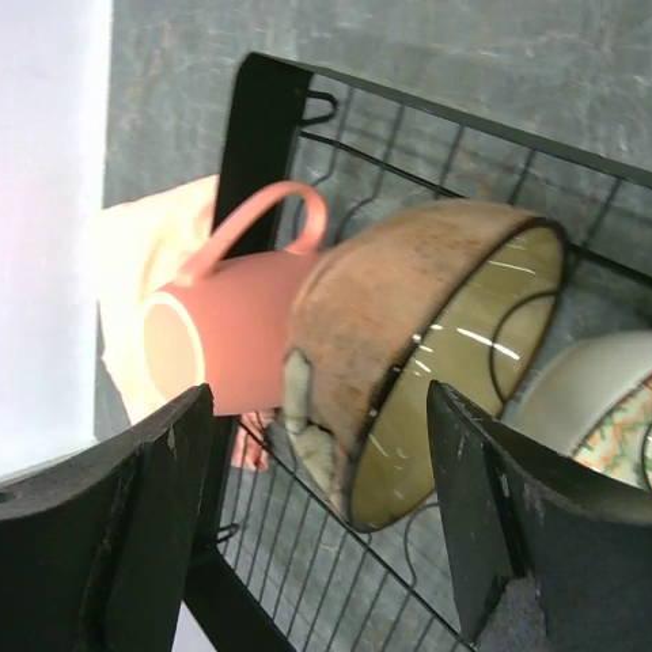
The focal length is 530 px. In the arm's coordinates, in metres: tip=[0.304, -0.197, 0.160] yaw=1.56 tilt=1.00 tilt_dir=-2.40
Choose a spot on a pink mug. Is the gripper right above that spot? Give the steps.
Pink mug: at (216, 322)
Going straight down, the gripper lands at: (333, 390)
Offset right in the image ≈ -0.088 m
Offset up in the image ≈ 0.004 m
Image right, in the arm's axes = (cos(yaw), sin(yaw)) = (cos(1.56), sin(1.56)) = (0.011, 1.000)
Image up, in the arm's axes = (-sin(yaw), cos(yaw)) = (-1.000, 0.011)
Move = offset right × image right + offset up × image up = -0.088 × (0.011, 1.000) + 0.004 × (-1.000, 0.011) = (-0.005, -0.088) m
New position = tip + move = (0.304, -0.197) + (-0.005, -0.088) = (0.299, -0.285) m
Distance to move = √((-0.005)² + (-0.088)²) = 0.088 m
Lined up (within 0.02 m)? 0.088 ≥ 0.02, so no
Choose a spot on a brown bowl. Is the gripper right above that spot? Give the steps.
Brown bowl: at (440, 292)
Going straight down, the gripper lands at: (333, 390)
Offset right in the image ≈ 0.024 m
Offset up in the image ≈ 0.028 m
Image right, in the arm's axes = (cos(yaw), sin(yaw)) = (cos(1.56), sin(1.56)) = (0.011, 1.000)
Image up, in the arm's axes = (-sin(yaw), cos(yaw)) = (-1.000, 0.011)
Move = offset right × image right + offset up × image up = 0.024 × (0.011, 1.000) + 0.028 × (-1.000, 0.011) = (-0.028, 0.024) m
New position = tip + move = (0.304, -0.197) + (-0.028, 0.024) = (0.276, -0.173) m
Distance to move = √((-0.028)² + 0.024²) = 0.037 m
Lined up (within 0.02 m)? 0.037 ≥ 0.02, so no
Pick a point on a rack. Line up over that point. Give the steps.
Rack: at (283, 577)
Going straight down, the gripper lands at: (333, 390)
Offset right in the image ≈ -0.183 m
Offset up in the image ≈ -0.229 m
Image right, in the arm's axes = (cos(yaw), sin(yaw)) = (cos(1.56), sin(1.56)) = (0.011, 1.000)
Image up, in the arm's axes = (-sin(yaw), cos(yaw)) = (-1.000, 0.011)
Move = offset right × image right + offset up × image up = -0.183 × (0.011, 1.000) + (-0.229) × (-1.000, 0.011) = (0.227, -0.186) m
New position = tip + move = (0.304, -0.197) + (0.227, -0.186) = (0.531, -0.383) m
Distance to move = √(0.227² + (-0.186)²) = 0.293 m
Lined up already (within 0.02 m)? 0.293 ≥ 0.02, so no
